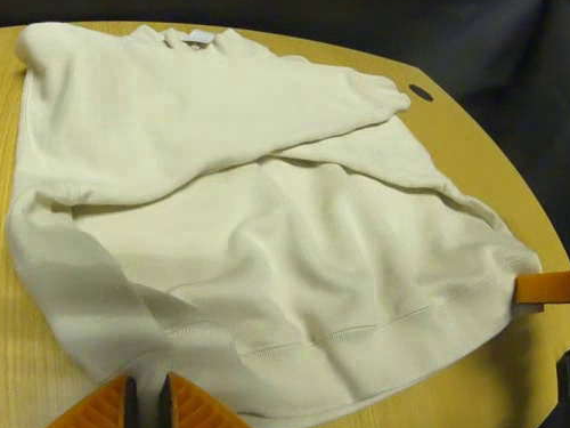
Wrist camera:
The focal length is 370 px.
Check whether the distance from the camera to the cream sweatshirt located at (x=246, y=235) exceeds 40 cm.
Answer: Nope.
How far does the camera sit from point (x=190, y=277)? Report lengths in centimetres. Tell me briefly.
Answer: About 17.4 cm from the camera.
how far behind point (x=11, y=273), depth-wise, is point (x=415, y=382)? Report lengths in centimetres. Tell me briefly.
Answer: 4.9 cm farther.
Tell me how far into the scene point (x=314, y=138) sits, measured from the camera. Report lengths in centimetres. Answer in a sentence.
Answer: It's 28.5 cm away.
Q: distance between point (x=415, y=382) and the cream sweatshirt located at (x=246, y=235)? Report lengths in centimetres. Answer in a sentence.
Answer: I'd say 14.4 cm.
Could you tell me how far apart point (x=414, y=209) and point (x=314, y=138) really are? Report lengths in centimetres. Tell me briefly.
Answer: roughly 10.3 cm
Tell me the distance between the camera and point (x=414, y=209). Report lengths in centimetres. Tell me briefly.
Answer: 29.0 cm.
What distance is point (x=348, y=422) from the camera at? Report lengths in centimetres. Answer in a sentence.
Answer: The depth is 16.3 cm.
